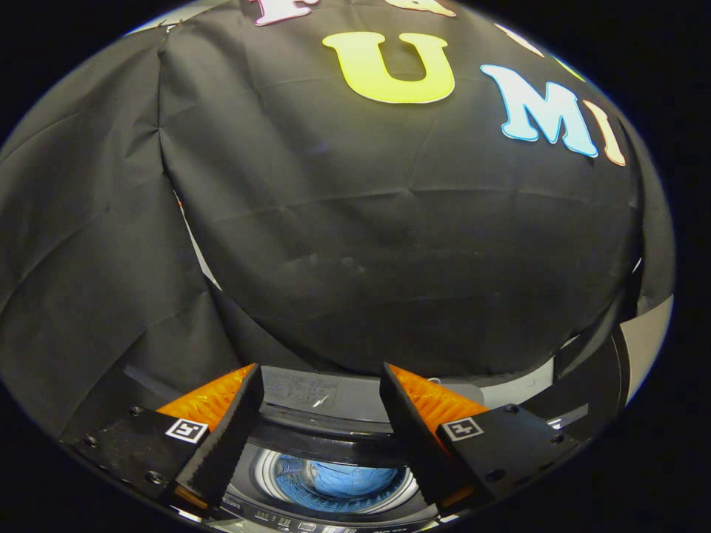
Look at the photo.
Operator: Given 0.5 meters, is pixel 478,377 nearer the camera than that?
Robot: No.
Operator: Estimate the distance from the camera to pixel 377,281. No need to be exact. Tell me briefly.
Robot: About 0.72 meters.
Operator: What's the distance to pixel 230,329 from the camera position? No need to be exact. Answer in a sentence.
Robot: Pixel 230,329 sits about 0.69 meters away.
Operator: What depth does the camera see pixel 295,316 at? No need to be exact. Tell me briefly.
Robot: Approximately 0.79 meters.
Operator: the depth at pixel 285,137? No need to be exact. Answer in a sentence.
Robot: Its depth is about 0.50 meters.
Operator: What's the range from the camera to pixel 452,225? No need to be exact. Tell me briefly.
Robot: 0.62 meters from the camera.
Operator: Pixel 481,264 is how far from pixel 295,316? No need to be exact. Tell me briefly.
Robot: About 0.63 meters apart.
